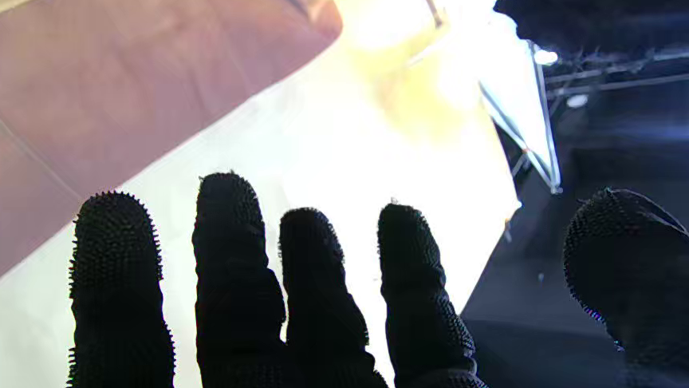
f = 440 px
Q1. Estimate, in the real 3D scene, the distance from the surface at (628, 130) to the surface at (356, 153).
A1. 340.9 centimetres

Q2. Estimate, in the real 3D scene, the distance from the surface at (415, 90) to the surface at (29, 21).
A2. 79.8 centimetres

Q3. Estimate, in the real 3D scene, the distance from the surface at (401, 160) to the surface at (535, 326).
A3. 206.1 centimetres

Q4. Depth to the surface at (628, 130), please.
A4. 347.7 centimetres

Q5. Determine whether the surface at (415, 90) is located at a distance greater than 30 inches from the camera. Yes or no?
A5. yes

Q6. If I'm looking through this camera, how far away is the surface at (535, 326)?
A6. 261.6 centimetres

